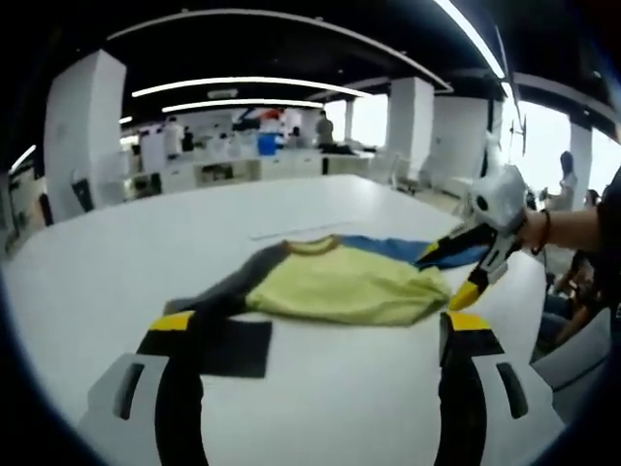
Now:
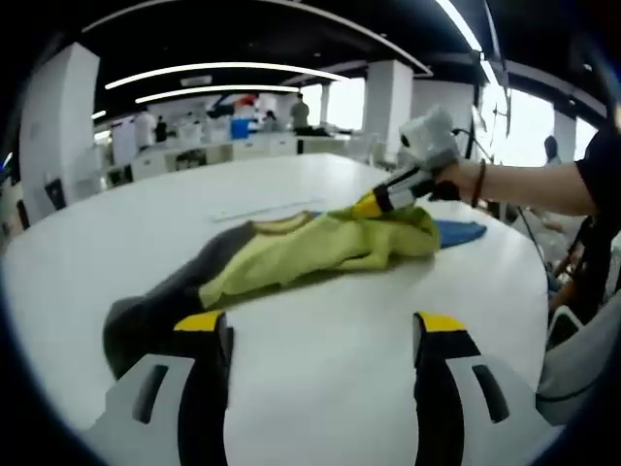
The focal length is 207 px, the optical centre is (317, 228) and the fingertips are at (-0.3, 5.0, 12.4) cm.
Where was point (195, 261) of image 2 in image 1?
[239, 274]
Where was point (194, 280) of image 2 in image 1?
[241, 289]
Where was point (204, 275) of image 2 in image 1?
[248, 286]
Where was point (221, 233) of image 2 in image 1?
[260, 251]
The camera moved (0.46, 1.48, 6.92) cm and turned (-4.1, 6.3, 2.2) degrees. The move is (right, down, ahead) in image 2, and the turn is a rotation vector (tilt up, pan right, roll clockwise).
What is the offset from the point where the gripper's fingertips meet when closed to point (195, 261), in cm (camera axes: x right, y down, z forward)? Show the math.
Match in image 1: (239, 274)
Lens distortion: too large to triangulate
Depth ≈ 25.0 cm
Right of the camera ≈ -17.1 cm
Down from the camera ≈ 4.7 cm
From the fingertips = (right, down, depth) − fingertips = (-17.1, 4.7, 25.0) − (-0.3, 5.0, 12.4) = (-16.8, -0.3, 12.6) cm
Between the fingers? no
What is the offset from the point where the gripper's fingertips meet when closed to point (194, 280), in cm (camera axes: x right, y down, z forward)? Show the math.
Match in image 1: (241, 289)
Lens distortion: too large to triangulate
Depth ≈ 21.2 cm
Right of the camera ≈ -14.9 cm
Down from the camera ≈ 6.3 cm
From the fingertips = (right, down, depth) − fingertips = (-14.9, 6.3, 21.2) − (-0.3, 5.0, 12.4) = (-14.6, 1.3, 8.8) cm
Between the fingers? no
